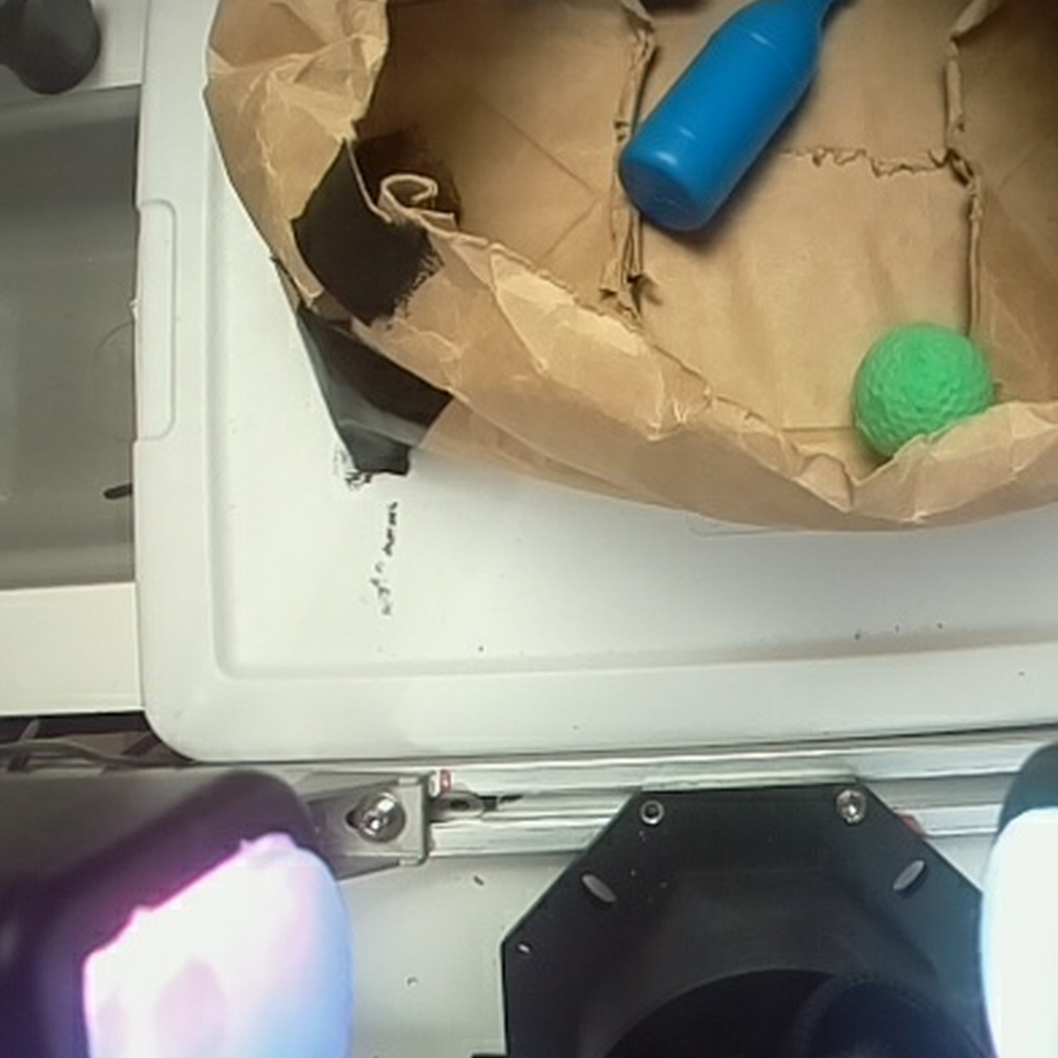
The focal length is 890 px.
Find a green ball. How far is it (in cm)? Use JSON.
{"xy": [921, 387], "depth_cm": 25.1}
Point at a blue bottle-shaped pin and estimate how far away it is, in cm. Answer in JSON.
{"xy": [732, 95], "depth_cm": 26.9}
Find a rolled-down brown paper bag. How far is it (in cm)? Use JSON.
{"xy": [705, 430], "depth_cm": 16.4}
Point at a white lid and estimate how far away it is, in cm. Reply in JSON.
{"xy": [627, 635], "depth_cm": 29.0}
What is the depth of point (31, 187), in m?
0.359
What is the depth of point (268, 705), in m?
0.292
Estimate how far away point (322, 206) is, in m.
0.173
